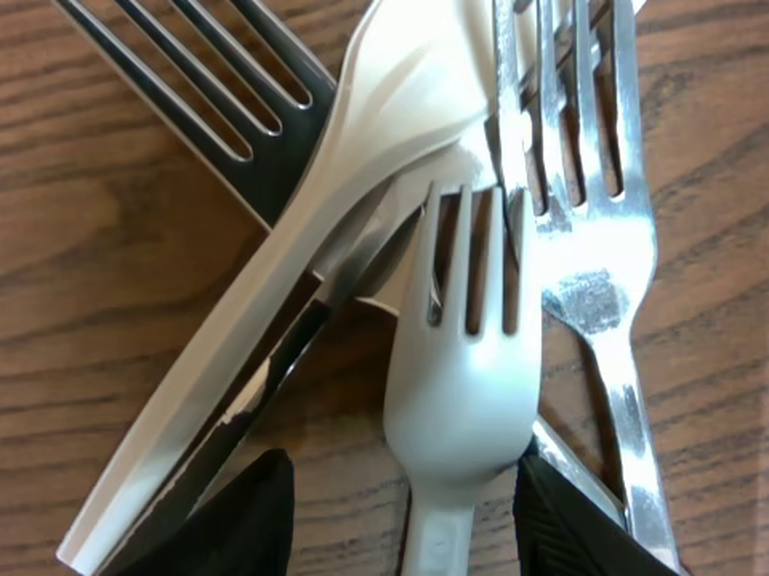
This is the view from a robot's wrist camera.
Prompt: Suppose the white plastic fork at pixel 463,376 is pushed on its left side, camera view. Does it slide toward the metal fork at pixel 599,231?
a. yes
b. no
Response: a.

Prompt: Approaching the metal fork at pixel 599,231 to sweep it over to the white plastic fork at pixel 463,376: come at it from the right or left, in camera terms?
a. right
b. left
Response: a.

